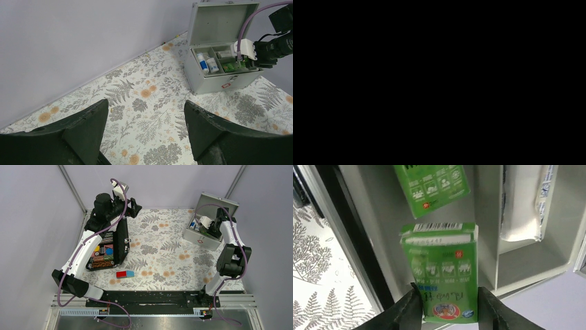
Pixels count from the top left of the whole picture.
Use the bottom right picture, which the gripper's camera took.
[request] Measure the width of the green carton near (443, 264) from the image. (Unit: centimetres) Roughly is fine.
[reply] 3
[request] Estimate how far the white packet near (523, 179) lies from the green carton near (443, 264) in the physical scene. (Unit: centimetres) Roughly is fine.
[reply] 7
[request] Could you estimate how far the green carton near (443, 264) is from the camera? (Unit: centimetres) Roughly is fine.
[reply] 12
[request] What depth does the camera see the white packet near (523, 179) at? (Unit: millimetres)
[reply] 145
